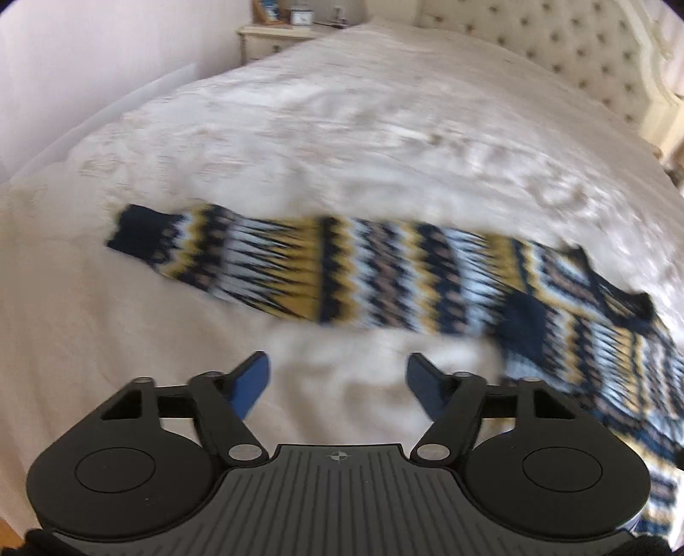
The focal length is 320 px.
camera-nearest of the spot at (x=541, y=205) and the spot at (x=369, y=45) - The spot at (x=541, y=205)
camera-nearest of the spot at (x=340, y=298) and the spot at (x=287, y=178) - The spot at (x=340, y=298)
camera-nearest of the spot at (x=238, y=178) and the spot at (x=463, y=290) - The spot at (x=463, y=290)
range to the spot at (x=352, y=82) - 57.5 cm
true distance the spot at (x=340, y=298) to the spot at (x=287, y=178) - 17.2 cm
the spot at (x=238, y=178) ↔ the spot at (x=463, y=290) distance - 28.0 cm
